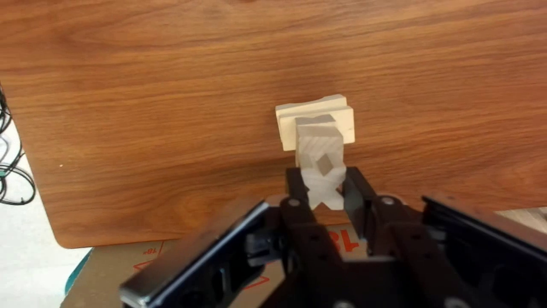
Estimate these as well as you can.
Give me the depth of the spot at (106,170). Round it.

The camera is 0.32 m from the spot at (106,170).

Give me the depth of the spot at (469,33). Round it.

The camera is 0.27 m from the spot at (469,33).

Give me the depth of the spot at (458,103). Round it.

The camera is 0.29 m from the spot at (458,103).

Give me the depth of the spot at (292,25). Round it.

The camera is 0.28 m from the spot at (292,25).

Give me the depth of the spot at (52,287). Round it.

The camera is 1.27 m from the spot at (52,287).

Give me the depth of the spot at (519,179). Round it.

The camera is 0.31 m from the spot at (519,179).

